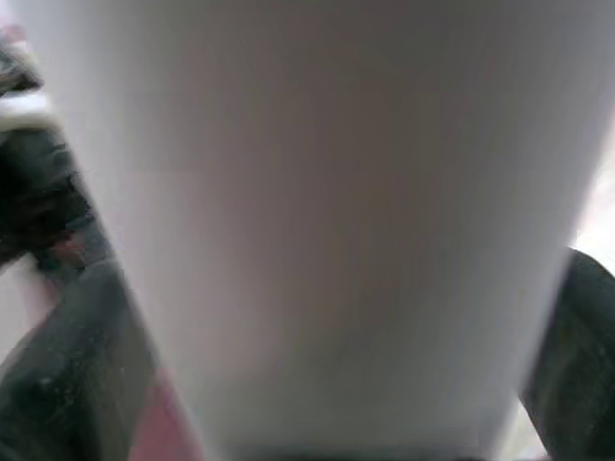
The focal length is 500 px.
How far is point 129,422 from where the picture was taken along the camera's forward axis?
77 millimetres

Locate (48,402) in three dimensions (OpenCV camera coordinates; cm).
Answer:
(-3.2, 2.1, 6.1)

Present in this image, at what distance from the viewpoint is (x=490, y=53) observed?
42 mm

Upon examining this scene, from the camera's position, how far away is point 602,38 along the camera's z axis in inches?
1.76

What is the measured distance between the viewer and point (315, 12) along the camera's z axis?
0.131 feet

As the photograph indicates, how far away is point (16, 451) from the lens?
5.7cm

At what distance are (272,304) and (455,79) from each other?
30mm

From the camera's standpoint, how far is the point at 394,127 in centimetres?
4.5

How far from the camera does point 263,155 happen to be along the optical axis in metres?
0.047

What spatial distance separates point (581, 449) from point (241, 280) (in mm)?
54

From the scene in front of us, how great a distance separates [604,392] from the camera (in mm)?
68

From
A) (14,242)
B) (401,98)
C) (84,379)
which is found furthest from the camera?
(14,242)

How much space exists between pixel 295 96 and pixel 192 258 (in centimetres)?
2.3

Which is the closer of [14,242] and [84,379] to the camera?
[84,379]

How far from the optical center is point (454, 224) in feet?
0.165

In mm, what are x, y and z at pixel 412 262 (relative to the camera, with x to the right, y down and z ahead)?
(11, 3, 52)

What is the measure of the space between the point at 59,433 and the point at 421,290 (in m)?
0.048

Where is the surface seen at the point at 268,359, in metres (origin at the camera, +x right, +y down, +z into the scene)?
(-0.005, 0.016, 0.061)

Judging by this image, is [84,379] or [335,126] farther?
[84,379]

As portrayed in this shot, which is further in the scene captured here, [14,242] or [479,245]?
[14,242]

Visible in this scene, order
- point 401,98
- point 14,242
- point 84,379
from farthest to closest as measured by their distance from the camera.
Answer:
point 14,242, point 84,379, point 401,98

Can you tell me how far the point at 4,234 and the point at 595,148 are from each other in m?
0.207
